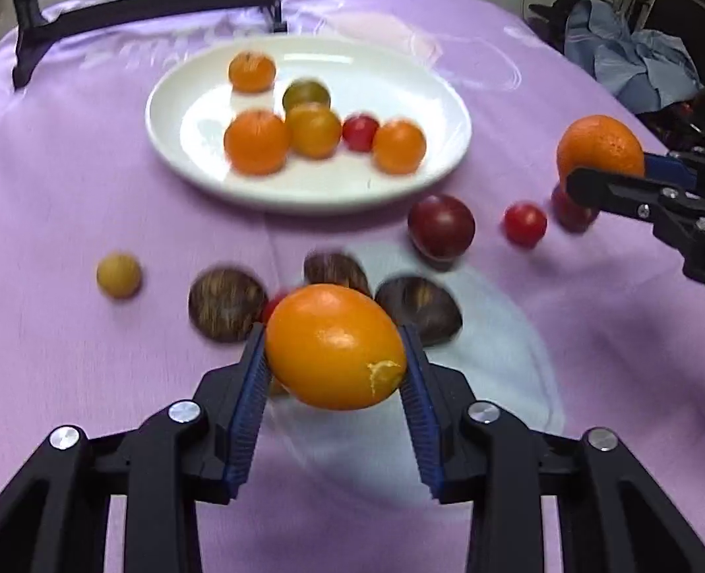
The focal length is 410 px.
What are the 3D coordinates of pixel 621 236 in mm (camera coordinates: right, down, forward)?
(229, -35, 287)

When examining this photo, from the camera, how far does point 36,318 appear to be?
184 mm

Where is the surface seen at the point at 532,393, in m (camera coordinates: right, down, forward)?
(0.099, 0.061, 0.204)

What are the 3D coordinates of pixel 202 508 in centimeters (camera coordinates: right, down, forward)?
(-6.4, 10.1, 15.2)

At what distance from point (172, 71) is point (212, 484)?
33.6cm

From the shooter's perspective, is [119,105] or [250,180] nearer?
[250,180]

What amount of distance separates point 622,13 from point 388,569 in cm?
169.3

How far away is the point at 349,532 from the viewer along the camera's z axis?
0.16 meters

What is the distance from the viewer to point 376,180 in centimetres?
27.4

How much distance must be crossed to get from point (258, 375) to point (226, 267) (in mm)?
119

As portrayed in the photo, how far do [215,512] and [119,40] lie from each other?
20.58 inches

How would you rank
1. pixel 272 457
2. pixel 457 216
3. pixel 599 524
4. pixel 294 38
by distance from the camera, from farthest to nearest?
pixel 294 38 > pixel 457 216 > pixel 272 457 > pixel 599 524

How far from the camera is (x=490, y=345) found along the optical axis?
0.22 meters

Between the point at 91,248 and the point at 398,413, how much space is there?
20.6 cm

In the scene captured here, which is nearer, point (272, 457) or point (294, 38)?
point (272, 457)

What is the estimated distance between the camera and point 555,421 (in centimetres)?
19.5

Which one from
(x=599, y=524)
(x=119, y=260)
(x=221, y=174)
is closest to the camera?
(x=599, y=524)

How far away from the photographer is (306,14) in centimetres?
46.3

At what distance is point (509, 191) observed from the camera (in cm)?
30.0

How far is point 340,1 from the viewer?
1.624 feet

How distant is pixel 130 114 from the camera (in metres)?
0.30

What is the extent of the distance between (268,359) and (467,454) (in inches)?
2.27

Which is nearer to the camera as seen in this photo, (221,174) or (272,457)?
(272,457)
